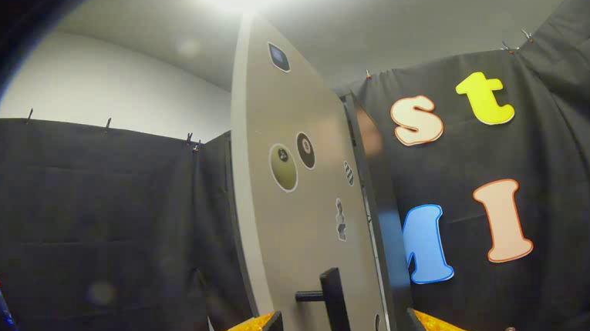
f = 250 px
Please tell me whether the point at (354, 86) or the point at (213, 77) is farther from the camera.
point at (213, 77)

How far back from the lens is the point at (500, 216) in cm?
54.7

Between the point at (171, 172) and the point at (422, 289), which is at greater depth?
point at (171, 172)

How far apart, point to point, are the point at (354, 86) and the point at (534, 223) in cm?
90.5

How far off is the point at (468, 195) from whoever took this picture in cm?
62.4

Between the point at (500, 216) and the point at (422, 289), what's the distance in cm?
36.0

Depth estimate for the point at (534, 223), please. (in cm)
47.1

